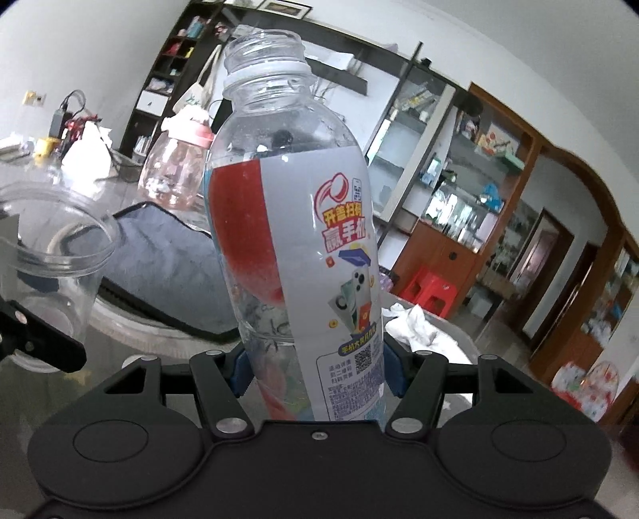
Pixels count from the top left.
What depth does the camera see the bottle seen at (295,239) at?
7.0cm.
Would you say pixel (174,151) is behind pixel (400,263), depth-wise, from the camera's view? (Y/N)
N.
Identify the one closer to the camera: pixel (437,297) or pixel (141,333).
Pixel (141,333).
